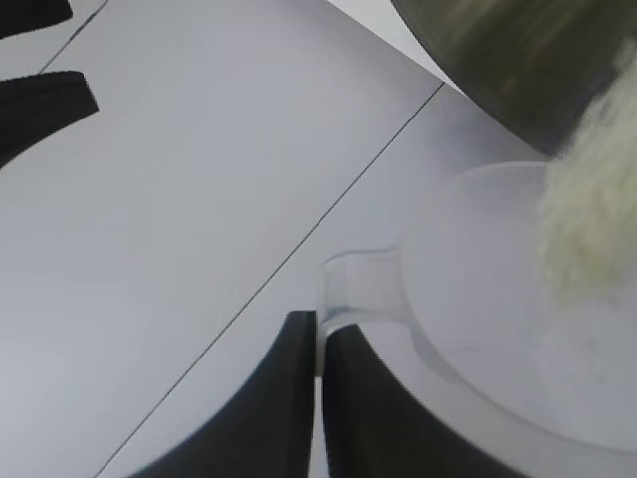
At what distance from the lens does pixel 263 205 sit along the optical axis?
0.509 meters

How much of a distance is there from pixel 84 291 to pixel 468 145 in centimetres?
40.6

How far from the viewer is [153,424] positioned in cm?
47.5

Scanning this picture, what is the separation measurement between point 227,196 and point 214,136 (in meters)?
0.067

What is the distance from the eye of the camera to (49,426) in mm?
495

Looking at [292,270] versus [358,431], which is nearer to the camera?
[358,431]

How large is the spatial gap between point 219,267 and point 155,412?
0.476ft

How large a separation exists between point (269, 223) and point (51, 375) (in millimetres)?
254

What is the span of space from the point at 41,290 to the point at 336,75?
0.370 metres

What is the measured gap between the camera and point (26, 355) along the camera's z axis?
0.502 metres

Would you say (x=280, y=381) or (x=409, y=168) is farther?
(x=409, y=168)

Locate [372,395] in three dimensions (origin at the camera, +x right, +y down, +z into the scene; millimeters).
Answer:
(8, 27, 82)

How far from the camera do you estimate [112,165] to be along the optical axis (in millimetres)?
524

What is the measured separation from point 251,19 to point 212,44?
0.172ft

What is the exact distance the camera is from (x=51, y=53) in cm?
55.8

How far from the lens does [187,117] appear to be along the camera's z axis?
535mm

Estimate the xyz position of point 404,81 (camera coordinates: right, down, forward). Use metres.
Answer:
(0.081, -0.148, 0.525)

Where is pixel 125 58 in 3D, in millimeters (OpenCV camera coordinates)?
(-214, -180, 555)

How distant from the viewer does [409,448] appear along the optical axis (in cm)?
6.7

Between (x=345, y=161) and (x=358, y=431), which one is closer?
(x=358, y=431)

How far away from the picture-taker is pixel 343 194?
0.514 m
